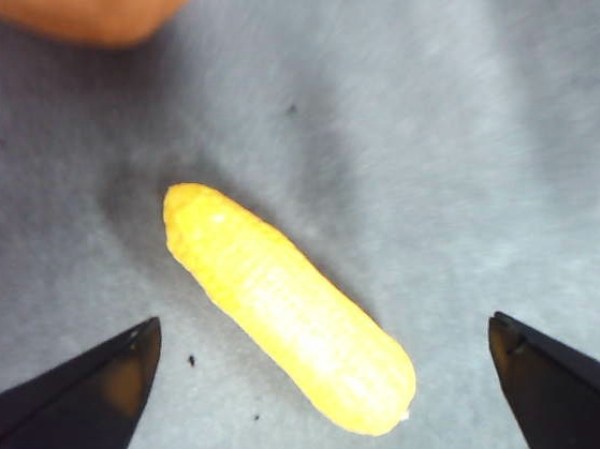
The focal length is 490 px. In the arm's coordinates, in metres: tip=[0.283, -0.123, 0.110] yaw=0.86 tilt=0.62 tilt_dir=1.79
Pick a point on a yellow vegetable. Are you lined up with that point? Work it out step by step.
Yellow vegetable: pixel (292, 305)
Going straight down, the gripper lands at: (258, 331)
Offset right in the picture ≈ 0.011 m
Offset up in the picture ≈ 0.010 m
Picture right, in the arm's axes = (cos(yaw), sin(yaw)) = (cos(0.86), sin(0.86)) = (0.652, 0.758)
Picture up, in the arm's axes = (-sin(yaw), cos(yaw)) = (-0.758, 0.652)
Move = offset right × picture right + offset up × picture up = 0.011 × (0.652, 0.758) + 0.010 × (-0.758, 0.652) = (0.000, 0.015) m
New position = tip + move = (0.283, -0.123) + (0.000, 0.015) = (0.283, -0.108) m
Distance to move = √(0.000² + 0.015²) = 0.015 m
Lined up (within 0.02 m)? 0.015 < 0.02, so yes
